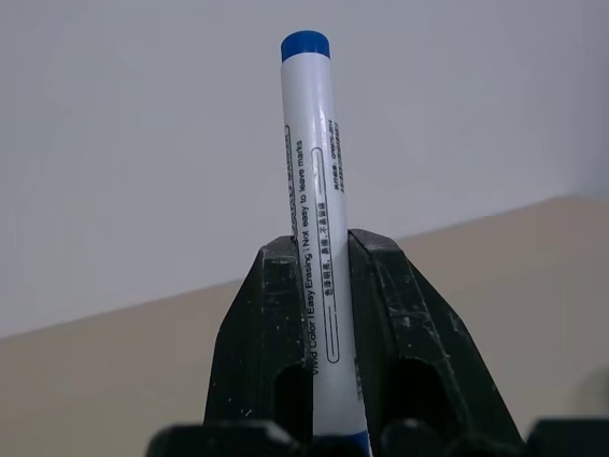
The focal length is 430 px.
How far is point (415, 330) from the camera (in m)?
0.063
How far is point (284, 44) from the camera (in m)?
0.103
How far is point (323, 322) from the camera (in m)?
0.086
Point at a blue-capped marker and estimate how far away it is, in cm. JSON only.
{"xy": [313, 210], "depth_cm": 9.0}
